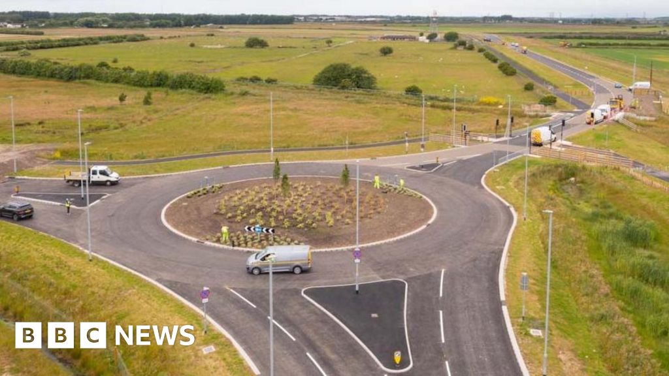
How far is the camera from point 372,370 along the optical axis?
26984 mm

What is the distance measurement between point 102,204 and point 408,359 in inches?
1376

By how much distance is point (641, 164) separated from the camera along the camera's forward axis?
217ft

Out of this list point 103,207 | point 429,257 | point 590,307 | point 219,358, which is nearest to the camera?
point 219,358

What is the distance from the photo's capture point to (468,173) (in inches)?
2495

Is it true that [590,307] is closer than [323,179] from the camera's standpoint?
Yes

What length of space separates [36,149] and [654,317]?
223ft

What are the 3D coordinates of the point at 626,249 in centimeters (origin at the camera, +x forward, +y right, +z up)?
(4359, 2130, -445)

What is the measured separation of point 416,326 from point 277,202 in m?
23.8

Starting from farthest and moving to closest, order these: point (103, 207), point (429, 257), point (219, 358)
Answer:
point (103, 207)
point (429, 257)
point (219, 358)

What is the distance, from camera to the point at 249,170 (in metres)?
64.9

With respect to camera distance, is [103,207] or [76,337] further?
[103,207]

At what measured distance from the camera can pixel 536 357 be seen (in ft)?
92.3

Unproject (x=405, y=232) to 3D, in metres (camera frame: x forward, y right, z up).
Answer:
(45.31, 5.37, -3.34)

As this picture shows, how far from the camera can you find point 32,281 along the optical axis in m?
37.5

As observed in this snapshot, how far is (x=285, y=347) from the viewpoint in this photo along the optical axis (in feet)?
94.9

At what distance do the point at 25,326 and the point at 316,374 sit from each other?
16494 mm

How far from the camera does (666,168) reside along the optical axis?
64438 mm

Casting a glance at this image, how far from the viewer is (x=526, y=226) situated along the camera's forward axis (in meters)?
46.6

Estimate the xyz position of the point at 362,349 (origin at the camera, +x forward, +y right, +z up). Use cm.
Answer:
(2872, 133, -776)

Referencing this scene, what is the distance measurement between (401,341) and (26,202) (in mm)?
38813

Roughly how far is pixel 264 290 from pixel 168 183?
27730 millimetres

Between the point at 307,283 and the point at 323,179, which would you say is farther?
the point at 323,179
